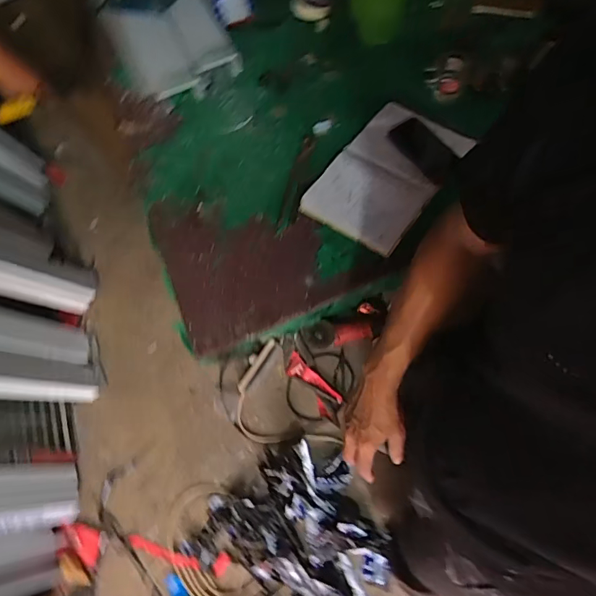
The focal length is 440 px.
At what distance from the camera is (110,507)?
131.8 cm

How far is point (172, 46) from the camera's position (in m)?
1.195

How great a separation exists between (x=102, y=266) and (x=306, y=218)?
1.177 m

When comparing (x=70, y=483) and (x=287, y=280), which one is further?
(x=70, y=483)

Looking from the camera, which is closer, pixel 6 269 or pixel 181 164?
pixel 181 164

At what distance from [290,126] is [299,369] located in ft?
2.459

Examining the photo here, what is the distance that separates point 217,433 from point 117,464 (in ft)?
1.035

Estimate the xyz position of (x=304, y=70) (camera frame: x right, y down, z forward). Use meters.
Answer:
(0.016, -0.570, 1.105)

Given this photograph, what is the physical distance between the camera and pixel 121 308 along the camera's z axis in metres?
1.617

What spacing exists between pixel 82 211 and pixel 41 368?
936 mm

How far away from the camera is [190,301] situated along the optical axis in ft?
2.741

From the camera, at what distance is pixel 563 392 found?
0.251 meters

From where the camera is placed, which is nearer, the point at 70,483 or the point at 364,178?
the point at 364,178

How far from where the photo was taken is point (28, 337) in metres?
1.342

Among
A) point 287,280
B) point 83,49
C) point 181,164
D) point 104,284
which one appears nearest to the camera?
point 287,280

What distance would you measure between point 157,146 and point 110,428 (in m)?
0.899

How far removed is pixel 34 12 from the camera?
42.96 inches

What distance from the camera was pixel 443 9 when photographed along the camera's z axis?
108.3 cm

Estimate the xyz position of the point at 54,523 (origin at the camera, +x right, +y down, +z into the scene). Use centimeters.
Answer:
(-68.9, 64.0, 124.7)

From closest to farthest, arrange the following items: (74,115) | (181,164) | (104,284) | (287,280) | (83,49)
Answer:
(287,280), (181,164), (83,49), (74,115), (104,284)

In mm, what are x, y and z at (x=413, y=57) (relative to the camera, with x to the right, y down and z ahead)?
(294, -609, 1117)

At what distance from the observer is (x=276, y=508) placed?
4.101ft

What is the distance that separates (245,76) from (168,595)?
1405mm
